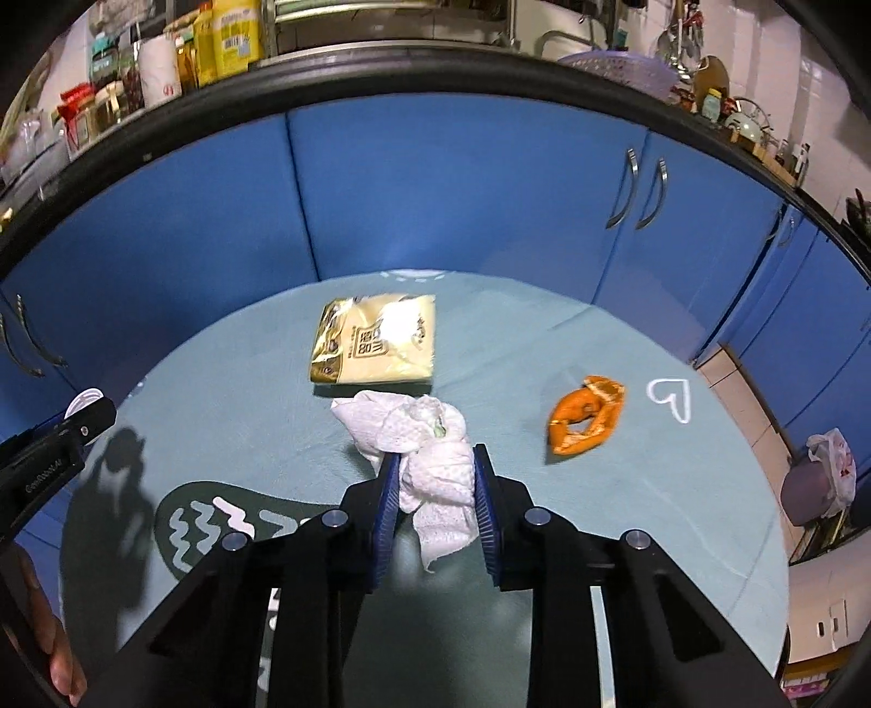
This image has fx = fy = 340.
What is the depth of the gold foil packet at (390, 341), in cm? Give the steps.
Actual size ≈ 7.4 cm
Opposite edges: (312, 349), (434, 337)
Size in pixels = √((434 − 312)² + (349 − 337)²) = 123 px
Depth = focal length × actual size ÷ size in pixels = 340 × 7.4 ÷ 123 = 20.5 cm
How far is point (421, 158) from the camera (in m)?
0.232
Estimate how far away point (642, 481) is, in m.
0.165
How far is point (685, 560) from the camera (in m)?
0.129
